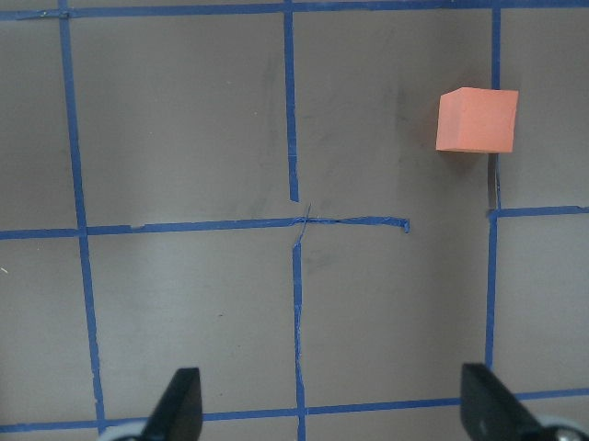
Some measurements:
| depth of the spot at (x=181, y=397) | 4.9 in |
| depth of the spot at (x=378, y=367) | 20.9 in |
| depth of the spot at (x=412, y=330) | 20.7 in |
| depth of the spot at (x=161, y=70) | 18.6 in |
